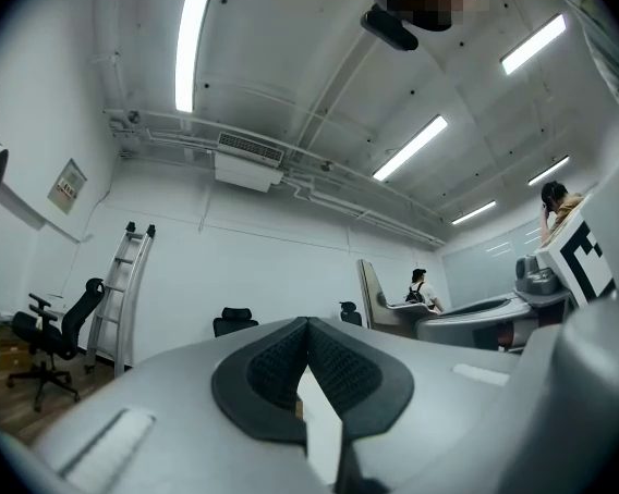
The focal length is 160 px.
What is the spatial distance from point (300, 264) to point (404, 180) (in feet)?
12.61

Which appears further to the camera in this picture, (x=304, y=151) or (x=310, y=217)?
(x=310, y=217)

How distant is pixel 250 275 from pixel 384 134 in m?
3.97

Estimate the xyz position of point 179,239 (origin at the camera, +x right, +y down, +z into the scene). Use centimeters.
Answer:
(-233.6, -11.5, 251.5)

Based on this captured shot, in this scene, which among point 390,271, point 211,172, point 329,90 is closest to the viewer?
point 329,90

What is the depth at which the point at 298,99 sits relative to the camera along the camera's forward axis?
2217mm

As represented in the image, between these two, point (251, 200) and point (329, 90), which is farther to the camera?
point (251, 200)

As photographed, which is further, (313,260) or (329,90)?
(313,260)

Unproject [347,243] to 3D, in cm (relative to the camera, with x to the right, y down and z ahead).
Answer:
(97.2, -9.7, 419.2)

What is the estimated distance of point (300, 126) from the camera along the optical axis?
8.897 ft

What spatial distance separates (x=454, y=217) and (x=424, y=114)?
5.20 meters

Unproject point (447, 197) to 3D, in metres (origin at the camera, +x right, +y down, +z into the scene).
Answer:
(4.889, -1.735, 4.701)

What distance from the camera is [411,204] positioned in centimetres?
509.2

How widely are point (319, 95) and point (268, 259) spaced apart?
10.053 ft

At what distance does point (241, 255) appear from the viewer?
2.96 metres

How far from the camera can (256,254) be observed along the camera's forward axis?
3.09 m

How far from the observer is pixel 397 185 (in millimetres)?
4422

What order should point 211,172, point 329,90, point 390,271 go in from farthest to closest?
point 390,271, point 211,172, point 329,90

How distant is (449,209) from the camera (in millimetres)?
5190

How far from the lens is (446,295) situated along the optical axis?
5.38 m

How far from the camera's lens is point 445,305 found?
5.17m

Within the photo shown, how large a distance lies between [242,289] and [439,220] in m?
7.58

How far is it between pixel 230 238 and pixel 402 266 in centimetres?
500.3
